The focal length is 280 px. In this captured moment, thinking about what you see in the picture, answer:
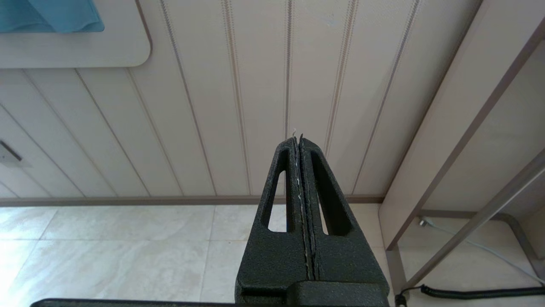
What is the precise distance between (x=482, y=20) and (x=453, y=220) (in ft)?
2.385

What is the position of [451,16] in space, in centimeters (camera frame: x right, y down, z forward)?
(35.2, -27.8, 56.9)

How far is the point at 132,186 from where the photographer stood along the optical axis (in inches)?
38.79

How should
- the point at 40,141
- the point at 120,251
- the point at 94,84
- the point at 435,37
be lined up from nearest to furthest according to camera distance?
the point at 435,37 → the point at 94,84 → the point at 40,141 → the point at 120,251

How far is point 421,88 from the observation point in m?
0.695

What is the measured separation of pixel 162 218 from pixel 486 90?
38.82 inches

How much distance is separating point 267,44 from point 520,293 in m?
1.029

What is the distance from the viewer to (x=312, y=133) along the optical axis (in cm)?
81.1

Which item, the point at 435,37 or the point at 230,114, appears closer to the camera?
the point at 435,37

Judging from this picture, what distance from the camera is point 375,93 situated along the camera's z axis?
2.316 ft

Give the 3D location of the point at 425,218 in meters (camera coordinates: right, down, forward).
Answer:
(0.536, 0.223, 1.014)

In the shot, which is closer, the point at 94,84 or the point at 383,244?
the point at 94,84

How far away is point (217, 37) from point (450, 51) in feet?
1.668

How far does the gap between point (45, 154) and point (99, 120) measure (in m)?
0.268

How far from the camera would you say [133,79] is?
67.3 cm

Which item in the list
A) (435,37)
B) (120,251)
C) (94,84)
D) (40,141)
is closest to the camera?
(435,37)

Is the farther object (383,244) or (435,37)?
(383,244)

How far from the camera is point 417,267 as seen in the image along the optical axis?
0.917 metres

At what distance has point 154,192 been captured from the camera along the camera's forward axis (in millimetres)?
1020

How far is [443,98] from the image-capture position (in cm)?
64.8

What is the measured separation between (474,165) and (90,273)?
123.1 cm

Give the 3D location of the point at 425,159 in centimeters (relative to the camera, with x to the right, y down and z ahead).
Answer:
(38.2, 0.9, 72.3)

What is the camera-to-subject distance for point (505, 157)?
31.10 inches
